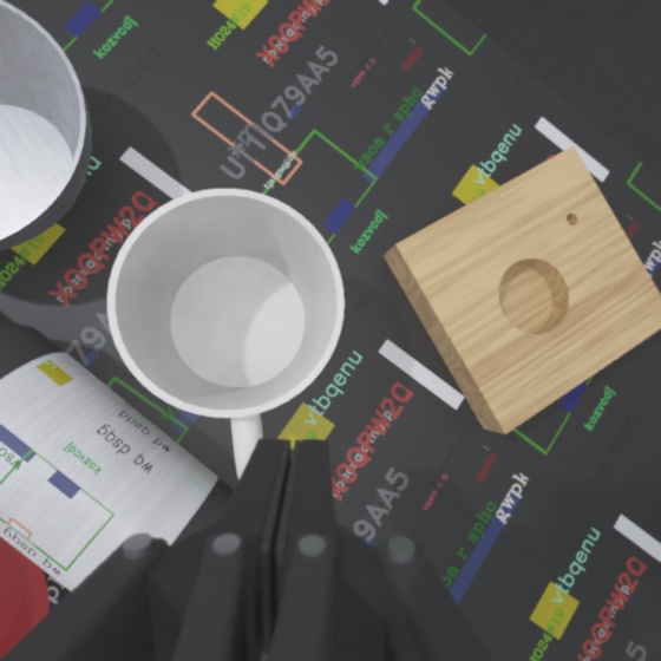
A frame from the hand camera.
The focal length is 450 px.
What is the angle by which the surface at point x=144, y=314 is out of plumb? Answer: 5°
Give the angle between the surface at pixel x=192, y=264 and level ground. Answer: 83°
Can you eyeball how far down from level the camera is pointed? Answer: 80°
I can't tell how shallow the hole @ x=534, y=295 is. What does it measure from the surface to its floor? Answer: 13mm
